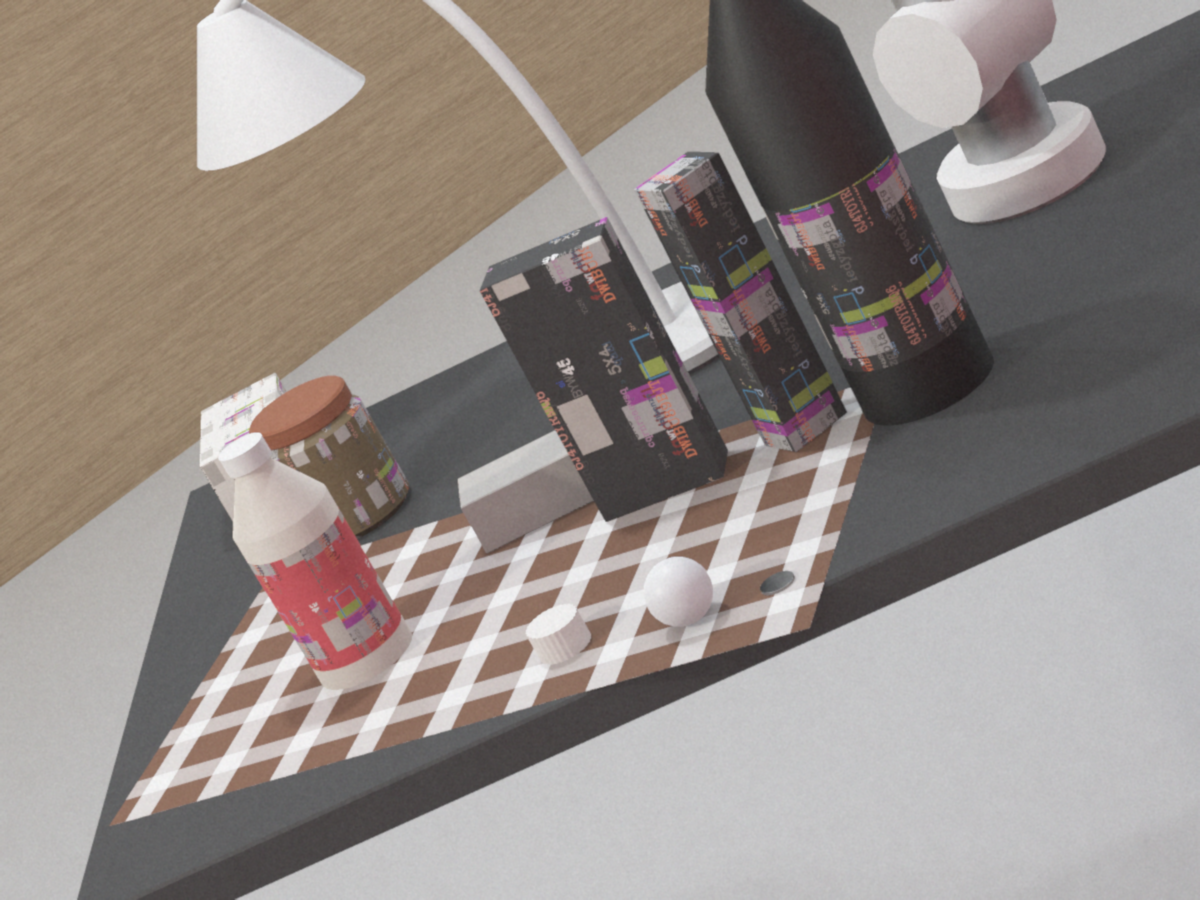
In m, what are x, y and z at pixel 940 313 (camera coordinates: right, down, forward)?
(0.205, -0.082, 1.589)

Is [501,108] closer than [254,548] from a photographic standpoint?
No

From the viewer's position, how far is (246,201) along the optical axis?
5.249 metres

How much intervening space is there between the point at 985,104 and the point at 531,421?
39.7 cm

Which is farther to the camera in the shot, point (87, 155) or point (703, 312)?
point (87, 155)

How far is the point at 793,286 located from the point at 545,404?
31.2 cm

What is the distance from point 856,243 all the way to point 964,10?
0.945 feet

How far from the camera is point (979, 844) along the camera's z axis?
2771mm

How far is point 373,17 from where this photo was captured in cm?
538.4

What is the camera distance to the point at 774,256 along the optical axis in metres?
1.976

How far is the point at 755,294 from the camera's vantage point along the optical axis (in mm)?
1622

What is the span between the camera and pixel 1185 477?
3.243 m

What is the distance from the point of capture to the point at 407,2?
17.804ft

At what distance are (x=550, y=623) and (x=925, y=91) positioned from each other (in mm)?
498

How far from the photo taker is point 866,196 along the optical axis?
155.3cm

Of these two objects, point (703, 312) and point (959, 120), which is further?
point (959, 120)

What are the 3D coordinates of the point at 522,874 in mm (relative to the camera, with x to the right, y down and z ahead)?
(-93, 509, 3160)
